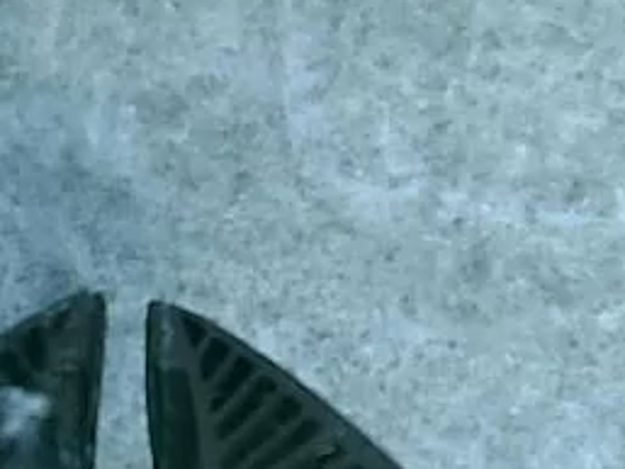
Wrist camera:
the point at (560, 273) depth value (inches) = 5.7
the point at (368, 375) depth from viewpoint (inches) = 5.5
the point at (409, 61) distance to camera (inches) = 5.5
